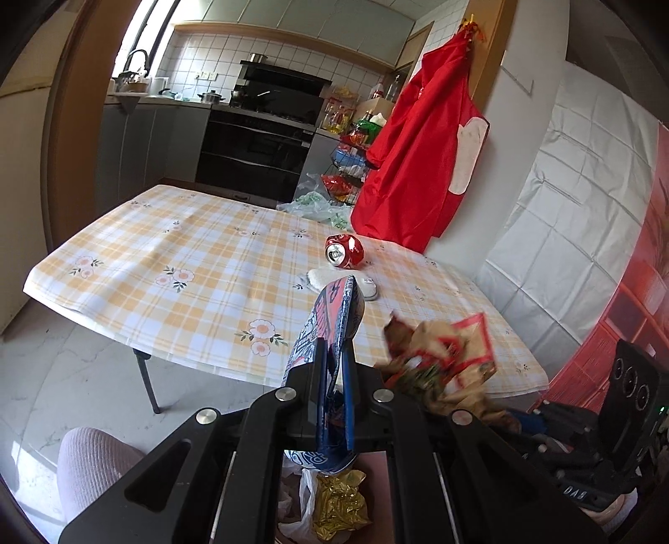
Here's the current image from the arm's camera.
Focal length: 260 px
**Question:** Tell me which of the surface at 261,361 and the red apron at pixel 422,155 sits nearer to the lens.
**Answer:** surface at 261,361

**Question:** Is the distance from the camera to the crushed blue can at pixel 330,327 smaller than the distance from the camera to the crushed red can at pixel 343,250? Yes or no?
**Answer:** yes

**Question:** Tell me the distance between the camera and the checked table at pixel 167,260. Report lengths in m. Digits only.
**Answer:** 0.402

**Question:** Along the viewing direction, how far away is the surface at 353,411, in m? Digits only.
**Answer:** 0.075

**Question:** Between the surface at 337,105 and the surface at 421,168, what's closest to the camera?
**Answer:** surface at 421,168

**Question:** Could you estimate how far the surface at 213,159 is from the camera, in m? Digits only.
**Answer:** 1.847

